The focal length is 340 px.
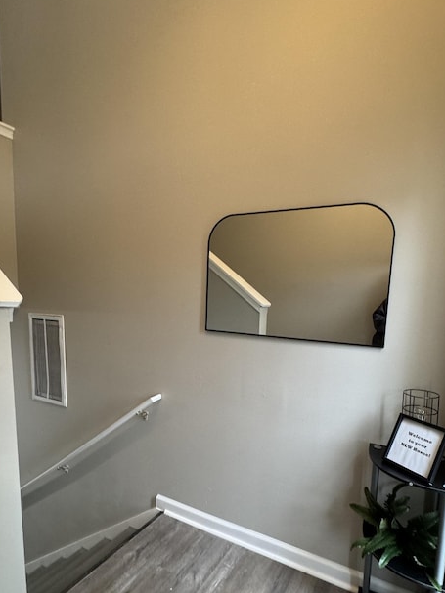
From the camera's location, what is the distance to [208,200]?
1.96 metres

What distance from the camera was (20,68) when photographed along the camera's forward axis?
2851 millimetres

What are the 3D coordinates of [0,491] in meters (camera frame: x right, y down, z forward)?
(-0.75, 0.68, 1.11)

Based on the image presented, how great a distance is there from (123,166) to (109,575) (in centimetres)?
234

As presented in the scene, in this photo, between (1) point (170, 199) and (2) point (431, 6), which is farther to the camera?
(1) point (170, 199)

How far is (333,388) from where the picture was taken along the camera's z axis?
157 cm

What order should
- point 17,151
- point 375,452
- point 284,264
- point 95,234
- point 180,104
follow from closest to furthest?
1. point 375,452
2. point 284,264
3. point 180,104
4. point 95,234
5. point 17,151

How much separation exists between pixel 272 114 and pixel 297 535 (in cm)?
218

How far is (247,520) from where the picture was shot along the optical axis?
1763 mm

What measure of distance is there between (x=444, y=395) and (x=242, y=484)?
1159 millimetres

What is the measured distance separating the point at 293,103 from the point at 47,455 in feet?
10.2

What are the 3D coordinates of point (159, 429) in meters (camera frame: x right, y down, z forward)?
(-0.40, 0.88, 2.11)

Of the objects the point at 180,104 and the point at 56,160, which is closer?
the point at 180,104

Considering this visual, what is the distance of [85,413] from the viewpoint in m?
2.54

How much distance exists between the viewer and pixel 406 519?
1.37 metres

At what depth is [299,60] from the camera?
5.68ft

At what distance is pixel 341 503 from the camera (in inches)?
60.3

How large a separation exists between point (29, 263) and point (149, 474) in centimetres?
195

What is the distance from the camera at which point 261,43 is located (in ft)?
5.99

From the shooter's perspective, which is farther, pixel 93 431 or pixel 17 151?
pixel 17 151

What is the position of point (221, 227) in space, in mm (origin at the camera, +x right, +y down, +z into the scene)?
(3, -359, 1901)

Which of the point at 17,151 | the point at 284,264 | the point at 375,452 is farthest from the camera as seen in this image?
the point at 17,151

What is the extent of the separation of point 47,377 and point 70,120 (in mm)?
1938
